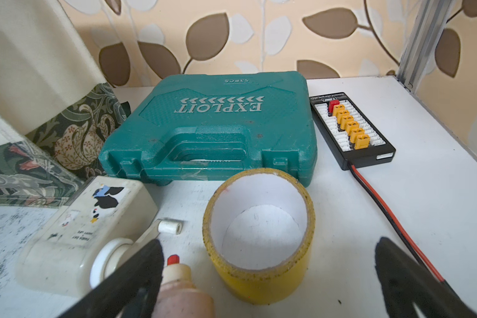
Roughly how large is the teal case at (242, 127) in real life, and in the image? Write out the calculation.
Actual size: about 23.4 cm
Edges: (119, 127), (314, 128)
Size in the image = sqrt((314 - 119)^2 + (128 - 127)^2) = 195 px
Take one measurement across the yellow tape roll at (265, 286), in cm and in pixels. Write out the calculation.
Actual size: about 8.1 cm
Edges: (203, 226), (310, 244)
Size in the image = sqrt((310 - 203)^2 + (244 - 226)^2) = 109 px
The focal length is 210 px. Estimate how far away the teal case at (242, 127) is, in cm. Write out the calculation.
Depth = focal length * actual size / size in the image = 210 * 23.4 / 195 = 25.2 cm
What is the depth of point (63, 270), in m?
0.15
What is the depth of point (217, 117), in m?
0.26
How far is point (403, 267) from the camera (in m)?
0.08
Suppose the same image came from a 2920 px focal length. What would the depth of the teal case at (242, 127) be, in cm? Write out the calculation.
Depth = focal length * actual size / size in the image = 2920 * 23.4 / 195 = 350.4 cm
